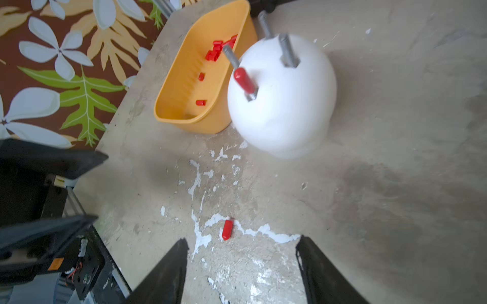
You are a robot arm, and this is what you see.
lateral delta fingertips to the yellow tray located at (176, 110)
Answer in mm. Answer: 143 to the left
How far should the end effector advance along its axis to be level with the yellow tray (mm)? Number only. Answer: 297
